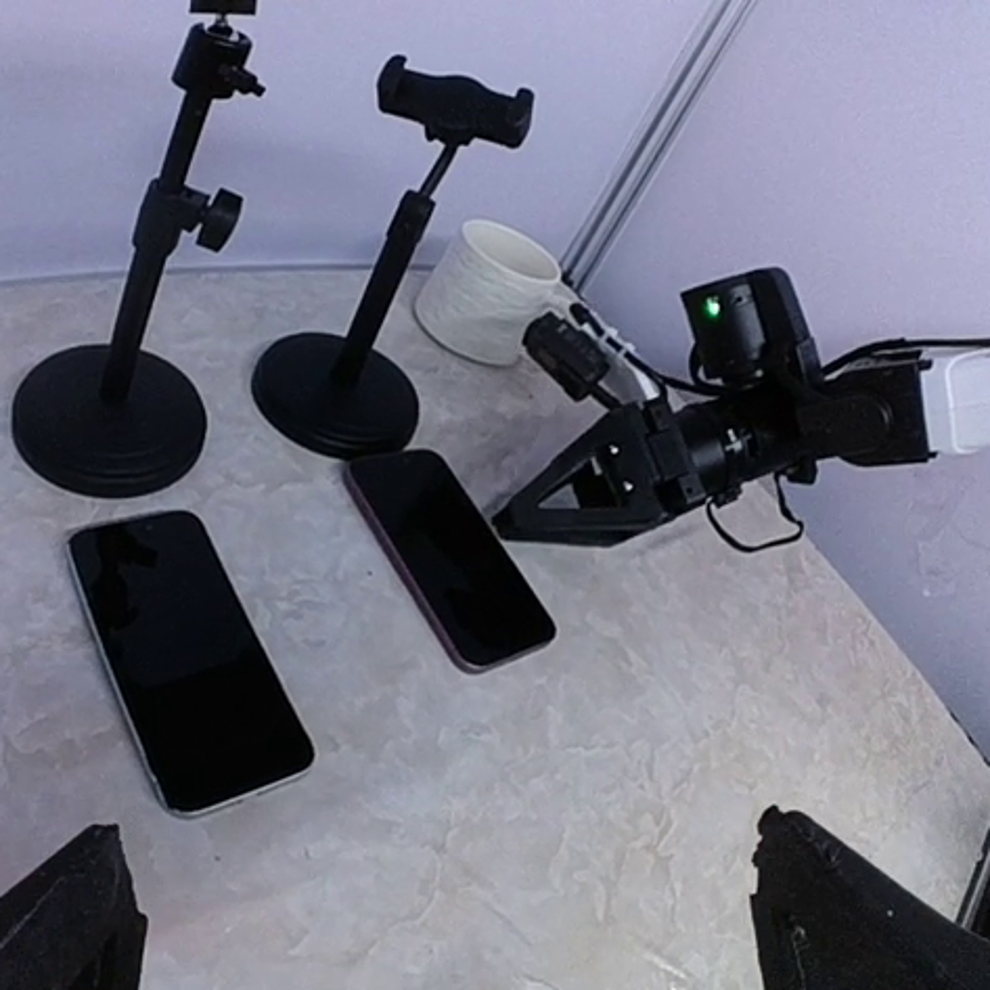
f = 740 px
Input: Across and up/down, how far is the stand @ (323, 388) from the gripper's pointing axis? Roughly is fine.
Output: 7 centimeters left, 5 centimeters down.
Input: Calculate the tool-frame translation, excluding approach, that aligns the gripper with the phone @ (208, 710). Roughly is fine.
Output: 10 centimeters left, 12 centimeters down.
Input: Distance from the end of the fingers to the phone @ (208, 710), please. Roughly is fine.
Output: ~23 centimeters.
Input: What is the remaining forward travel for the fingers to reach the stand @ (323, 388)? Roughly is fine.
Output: ~39 centimeters.
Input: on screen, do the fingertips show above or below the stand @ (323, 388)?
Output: Below.
